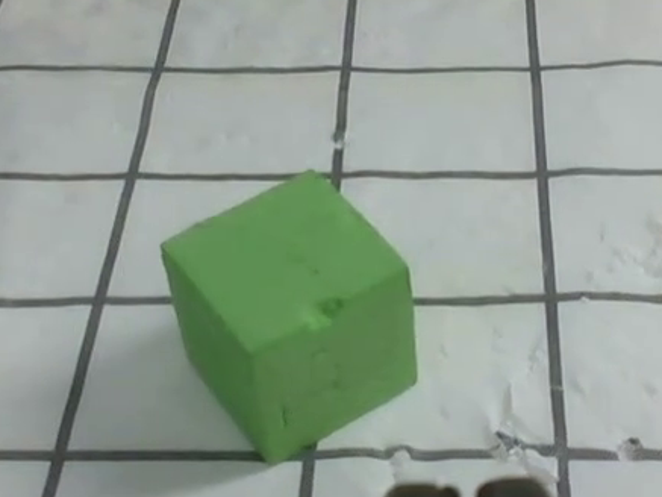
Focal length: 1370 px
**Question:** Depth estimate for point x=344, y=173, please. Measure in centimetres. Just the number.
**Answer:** 32

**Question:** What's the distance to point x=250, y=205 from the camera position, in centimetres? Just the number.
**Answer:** 26

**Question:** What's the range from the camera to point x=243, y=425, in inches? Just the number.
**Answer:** 10

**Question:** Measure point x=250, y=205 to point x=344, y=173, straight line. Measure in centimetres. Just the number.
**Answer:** 6

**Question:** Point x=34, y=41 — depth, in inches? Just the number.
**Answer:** 14

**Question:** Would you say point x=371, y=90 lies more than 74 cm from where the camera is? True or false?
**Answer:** false

